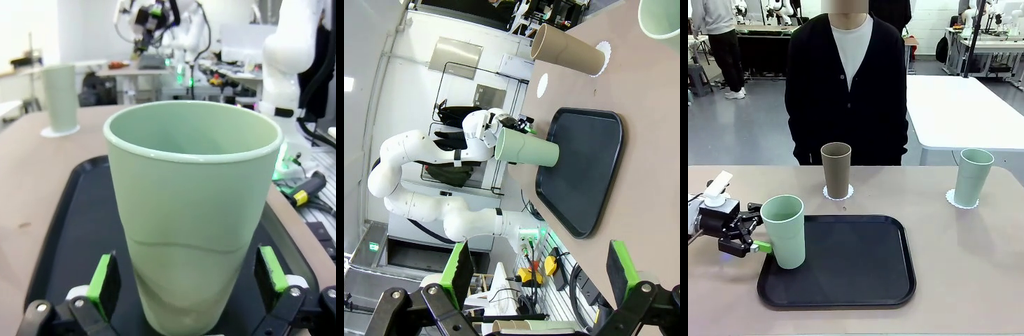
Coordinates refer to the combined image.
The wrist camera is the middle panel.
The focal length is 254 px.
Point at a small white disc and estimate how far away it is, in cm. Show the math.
Position in the image: (543, 84)
Edge pixels: (538, 97), (546, 72)
Size in the image = √((546 - 538)² + (97 - 72)²) = 26 px
Real size ≈ 9.9 cm
Distance = focal length · real size / size in the image = 254 · 9.9 / 26 = 96.7 cm
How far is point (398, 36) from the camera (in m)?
3.408
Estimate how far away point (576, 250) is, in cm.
51.8
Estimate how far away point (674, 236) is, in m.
0.298
